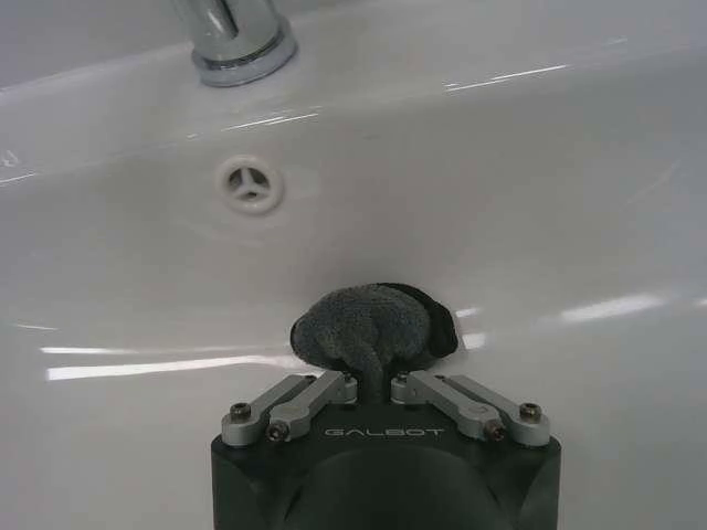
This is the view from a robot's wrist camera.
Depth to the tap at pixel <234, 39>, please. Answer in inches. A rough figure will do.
7 in.
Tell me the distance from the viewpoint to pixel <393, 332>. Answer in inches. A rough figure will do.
7 in.
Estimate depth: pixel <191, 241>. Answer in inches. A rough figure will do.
8 in.
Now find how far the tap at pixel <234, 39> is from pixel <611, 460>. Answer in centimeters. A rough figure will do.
24 cm.
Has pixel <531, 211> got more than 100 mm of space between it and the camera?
Yes.
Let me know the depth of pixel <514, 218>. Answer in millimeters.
191 mm.
